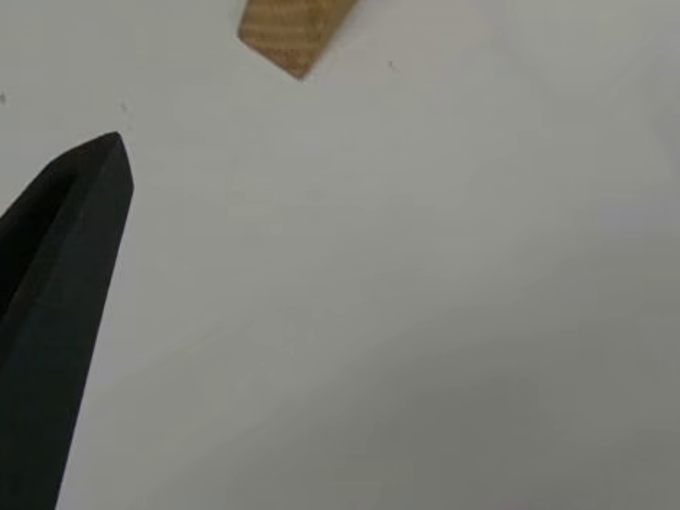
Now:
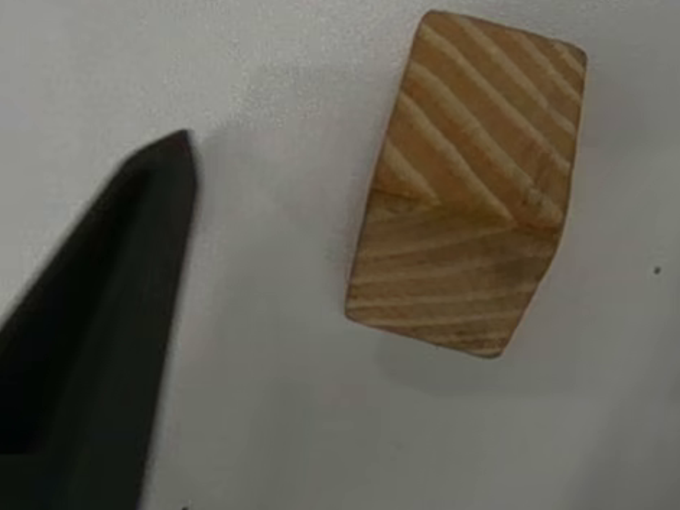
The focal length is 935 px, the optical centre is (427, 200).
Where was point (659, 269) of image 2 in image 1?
[391, 64]
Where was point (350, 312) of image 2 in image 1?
[239, 34]
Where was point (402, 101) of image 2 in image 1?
out of view
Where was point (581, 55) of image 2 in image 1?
out of view
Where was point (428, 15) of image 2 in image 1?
out of view
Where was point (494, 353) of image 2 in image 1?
[301, 77]
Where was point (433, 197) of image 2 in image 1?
out of view
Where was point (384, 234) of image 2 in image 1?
out of view
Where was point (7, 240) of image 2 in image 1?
out of view
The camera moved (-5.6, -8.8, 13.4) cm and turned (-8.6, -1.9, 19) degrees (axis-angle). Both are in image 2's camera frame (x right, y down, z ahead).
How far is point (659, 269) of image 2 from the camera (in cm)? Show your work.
Same point in image 1: (391, 64)
Lens distortion: small
Without the rotation = (391, 64) rotated by (8.6, 1.9, -19) degrees = (354, -66)
Disparity in y = -66 - 269 = -335 px
Pixels from centre = -66 - 200 = -266 px
Depth = (focal length · move down - pixels from centre · move ahead) / disparity = (935 · (-8.8) - (-266) · 13.4) / (-335) = (-8228 - (-3564.4)) / (-335) = -4663.6 / (-335) = 13.9 cm
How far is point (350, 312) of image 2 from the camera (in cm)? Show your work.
Same point in image 1: (239, 34)
Lens distortion: small
Without the rotation = (239, 34) rotated by (8.6, 1.9, -19) degrees = (197, -43)
Disparity in y = -43 - 312 = -355 px
Pixels from centre = -43 - 200 = -243 px
Depth = (focal length · move down - pixels from centre · move ahead) / disparity = (935 · (-8.8) - (-243) · 13.4) / (-355) = (-8228 - (-3256.2)) / (-355) = -4971.8 / (-355) = 14.0 cm
